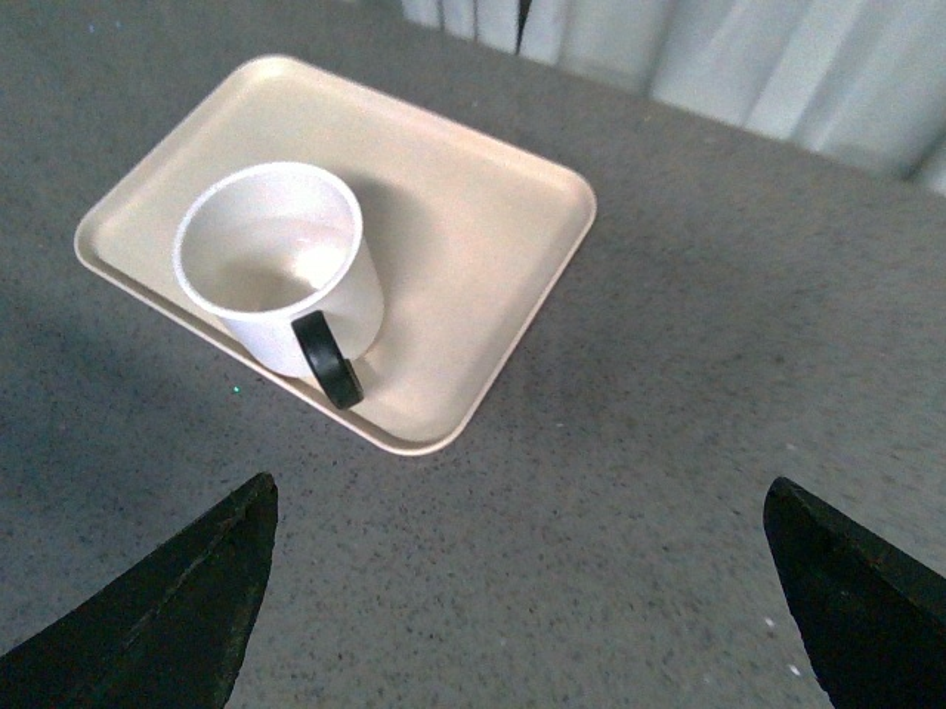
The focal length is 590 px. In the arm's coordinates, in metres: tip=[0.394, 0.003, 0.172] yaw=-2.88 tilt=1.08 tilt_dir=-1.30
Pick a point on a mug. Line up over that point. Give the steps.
Mug: pixel (271, 257)
Where the gripper would land: (489, 643)
Gap right in the picture ≈ -0.135 m
Gap up in the picture ≈ 0.211 m
Picture right, in the arm's axes = (cos(yaw), sin(yaw)) = (cos(-2.88), sin(-2.88)) = (-0.966, -0.259)
Picture up, in the arm's axes = (-sin(yaw), cos(yaw)) = (0.259, -0.966)
Move = gap right × picture right + gap up × picture up = -0.135 × (-0.966, -0.259) + 0.211 × (0.259, -0.966) = (0.185, -0.169) m
Goal = tip + move = (0.394, 0.003) + (0.185, -0.169) = (0.579, -0.166) m
Length of the move = √(0.185² + (-0.169)²) = 0.251 m
Lined up to begin with (within 0.02 m)? 0.251 ≥ 0.02, so no
